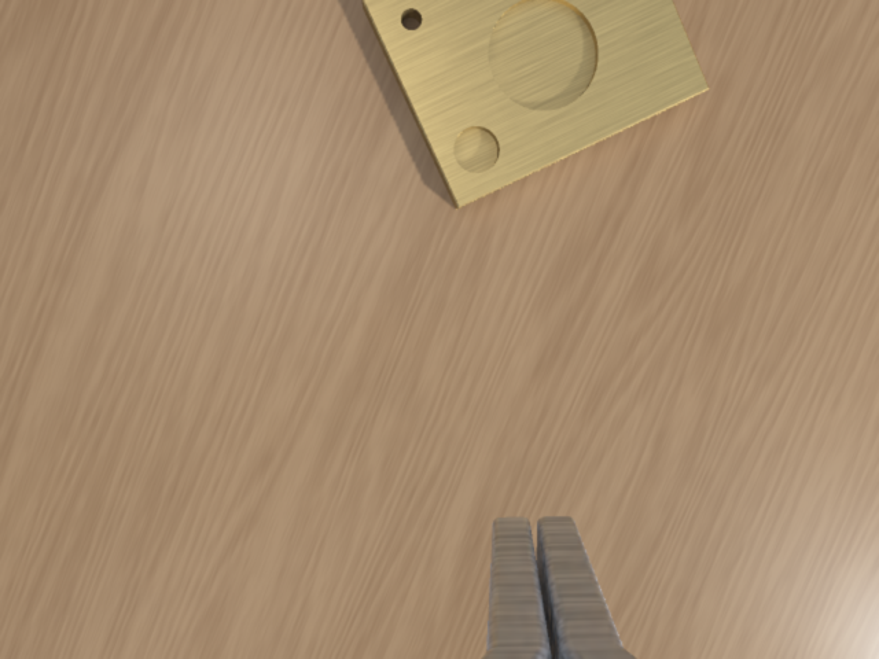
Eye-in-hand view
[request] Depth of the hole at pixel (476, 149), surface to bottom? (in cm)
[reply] 0.5 cm
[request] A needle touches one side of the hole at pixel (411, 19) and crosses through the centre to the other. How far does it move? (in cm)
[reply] 0.7 cm
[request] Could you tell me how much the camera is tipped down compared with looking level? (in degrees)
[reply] 83°
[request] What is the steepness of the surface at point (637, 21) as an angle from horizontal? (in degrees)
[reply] 0°
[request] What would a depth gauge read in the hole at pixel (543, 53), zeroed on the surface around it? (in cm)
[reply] 0.3 cm
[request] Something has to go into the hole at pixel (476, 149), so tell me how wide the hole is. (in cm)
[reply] 1.5 cm
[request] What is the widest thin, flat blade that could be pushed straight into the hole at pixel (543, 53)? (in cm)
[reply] 3.5 cm
